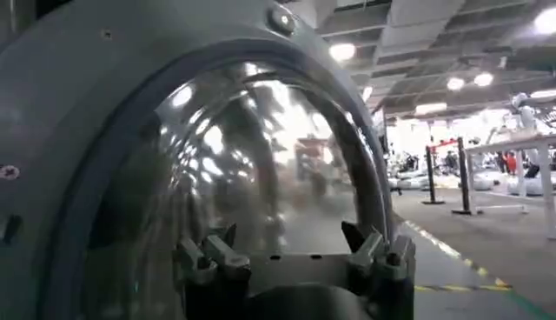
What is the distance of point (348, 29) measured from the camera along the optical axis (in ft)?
20.560

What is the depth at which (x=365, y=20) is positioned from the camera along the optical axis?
618.6 cm

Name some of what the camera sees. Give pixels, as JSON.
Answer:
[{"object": "glass bulge", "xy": [253, 164]}]
